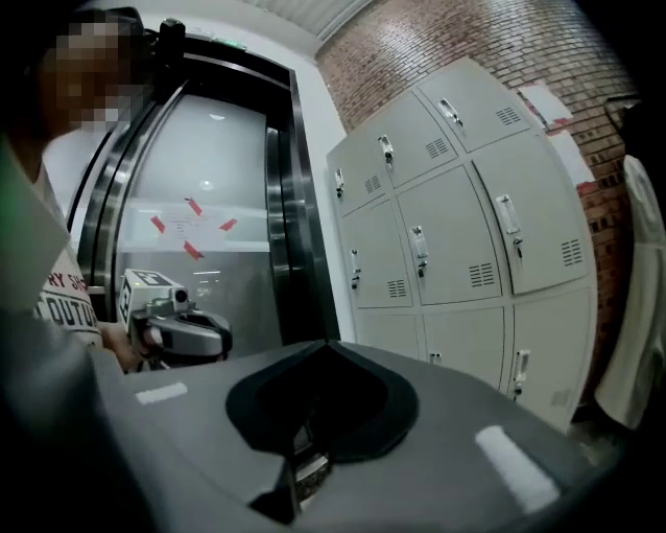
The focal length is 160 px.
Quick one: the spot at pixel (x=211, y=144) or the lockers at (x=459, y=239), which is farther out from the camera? spot at pixel (x=211, y=144)
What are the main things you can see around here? lockers, a framed door, a brick wall, a person, a handheld device
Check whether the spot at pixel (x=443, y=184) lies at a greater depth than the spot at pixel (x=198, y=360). Yes.
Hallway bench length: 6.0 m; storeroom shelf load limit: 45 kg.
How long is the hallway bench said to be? 6.0 m
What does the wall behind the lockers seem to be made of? brick
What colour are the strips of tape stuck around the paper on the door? red
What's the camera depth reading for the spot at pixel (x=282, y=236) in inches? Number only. 32.0
